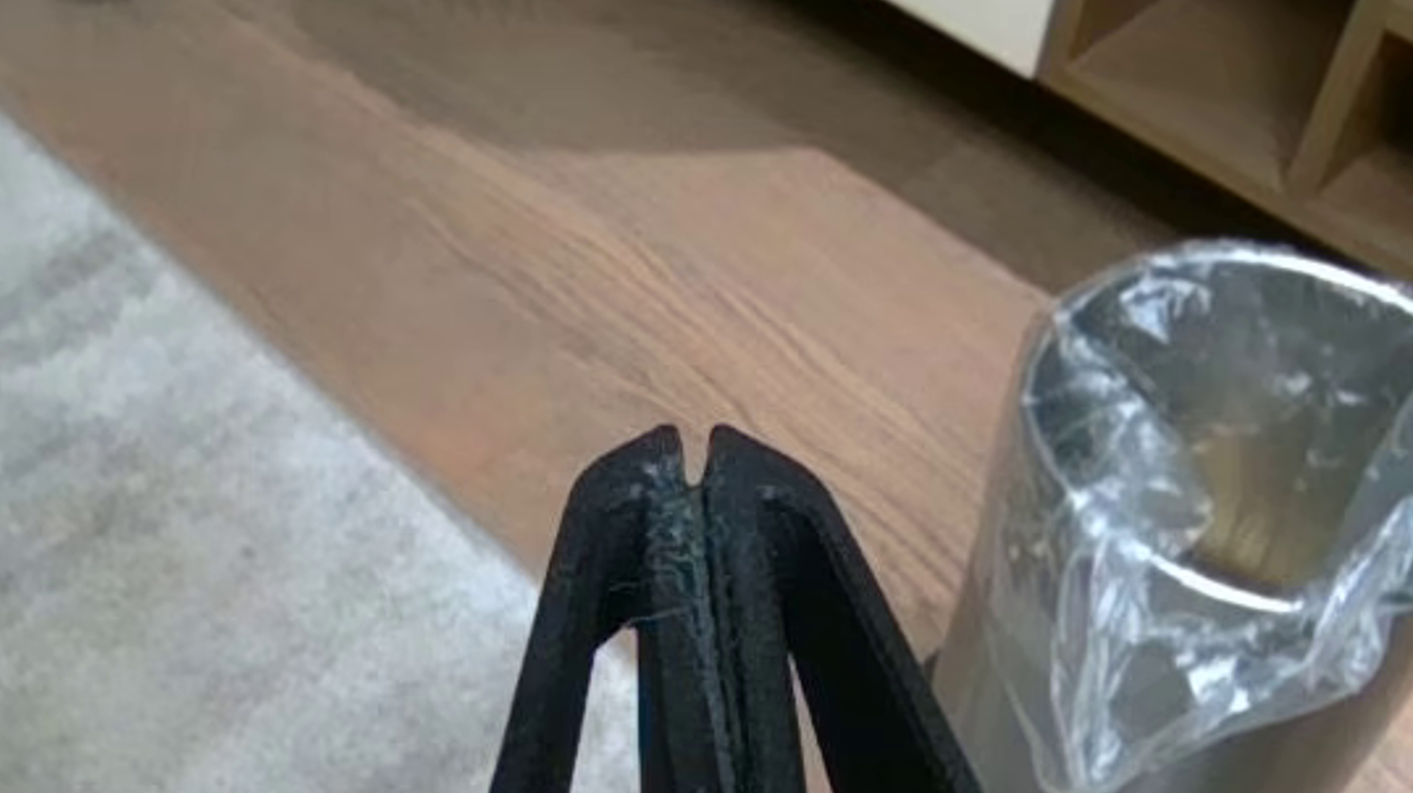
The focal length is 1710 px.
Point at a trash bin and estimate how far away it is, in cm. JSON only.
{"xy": [1311, 466], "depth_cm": 76.4}
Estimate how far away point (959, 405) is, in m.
1.12
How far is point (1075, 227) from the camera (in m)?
1.22
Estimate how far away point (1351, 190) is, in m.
1.02
